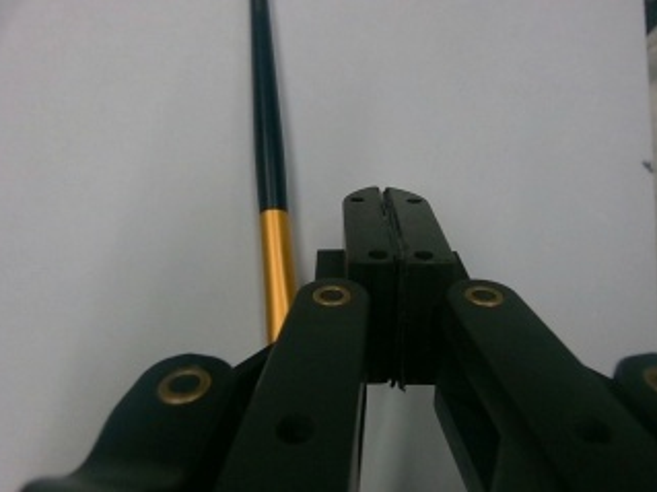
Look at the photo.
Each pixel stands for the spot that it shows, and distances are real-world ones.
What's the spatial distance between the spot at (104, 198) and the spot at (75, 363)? 4.6 cm
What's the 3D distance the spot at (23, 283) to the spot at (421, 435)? 11.2 cm
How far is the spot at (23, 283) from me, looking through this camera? 12.4 cm
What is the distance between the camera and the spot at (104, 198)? 13.2 cm
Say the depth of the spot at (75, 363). 11.6 cm
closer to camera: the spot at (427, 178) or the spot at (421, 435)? the spot at (421, 435)
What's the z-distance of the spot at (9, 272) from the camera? 12.5 cm
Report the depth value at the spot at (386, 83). 14.4 cm
